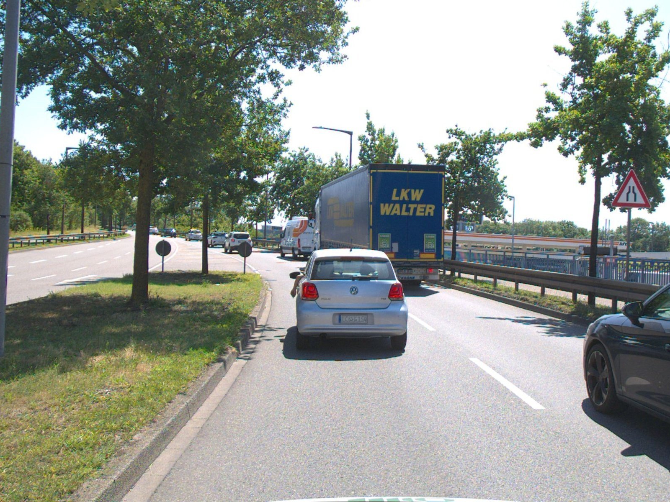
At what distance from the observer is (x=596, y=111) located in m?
13.9

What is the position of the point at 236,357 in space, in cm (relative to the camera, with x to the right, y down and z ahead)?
(-129, 133, 896)

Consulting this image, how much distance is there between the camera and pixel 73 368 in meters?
7.55

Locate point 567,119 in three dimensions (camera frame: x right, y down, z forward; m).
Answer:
(4.92, -2.65, 14.10)

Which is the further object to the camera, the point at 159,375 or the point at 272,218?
the point at 272,218

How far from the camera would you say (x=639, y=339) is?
573 cm

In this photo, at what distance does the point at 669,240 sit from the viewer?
4612cm

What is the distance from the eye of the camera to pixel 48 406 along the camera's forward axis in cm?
590

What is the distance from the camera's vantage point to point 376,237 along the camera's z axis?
21998mm

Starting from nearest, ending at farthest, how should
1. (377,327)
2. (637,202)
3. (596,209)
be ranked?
(377,327) < (637,202) < (596,209)

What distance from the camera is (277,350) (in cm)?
984

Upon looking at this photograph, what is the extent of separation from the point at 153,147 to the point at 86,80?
182 centimetres

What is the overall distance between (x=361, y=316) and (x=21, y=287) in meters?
16.2

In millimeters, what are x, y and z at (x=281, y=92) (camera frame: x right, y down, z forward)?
(-1398, -3978, 17849)

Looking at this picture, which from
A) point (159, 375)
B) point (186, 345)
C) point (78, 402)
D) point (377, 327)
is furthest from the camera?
point (377, 327)

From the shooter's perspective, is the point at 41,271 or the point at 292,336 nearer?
the point at 292,336

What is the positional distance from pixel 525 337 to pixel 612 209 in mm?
3674

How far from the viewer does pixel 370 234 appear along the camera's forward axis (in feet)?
72.2

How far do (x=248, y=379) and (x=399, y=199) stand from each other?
586 inches

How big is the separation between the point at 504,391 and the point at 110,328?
21.4 feet

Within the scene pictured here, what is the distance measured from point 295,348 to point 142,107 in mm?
4914

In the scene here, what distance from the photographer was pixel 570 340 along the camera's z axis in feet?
36.5

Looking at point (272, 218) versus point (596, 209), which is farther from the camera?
point (272, 218)
